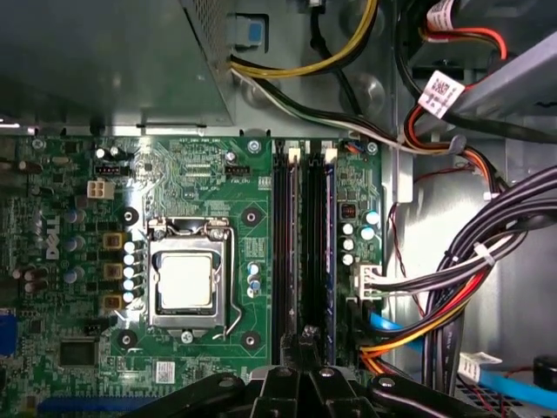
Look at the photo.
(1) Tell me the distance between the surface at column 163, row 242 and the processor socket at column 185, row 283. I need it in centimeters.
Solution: About 2.8 cm, straight-line.
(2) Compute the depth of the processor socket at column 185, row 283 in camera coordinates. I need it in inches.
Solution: Maybe 8.1 in.
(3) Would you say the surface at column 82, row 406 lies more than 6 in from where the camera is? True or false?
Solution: True
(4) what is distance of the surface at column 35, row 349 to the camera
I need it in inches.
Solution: Approximately 8.2 in.
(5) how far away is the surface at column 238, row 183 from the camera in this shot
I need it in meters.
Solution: That's 0.213 m.
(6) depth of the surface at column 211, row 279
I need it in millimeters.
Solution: The surface at column 211, row 279 sits about 205 mm away.
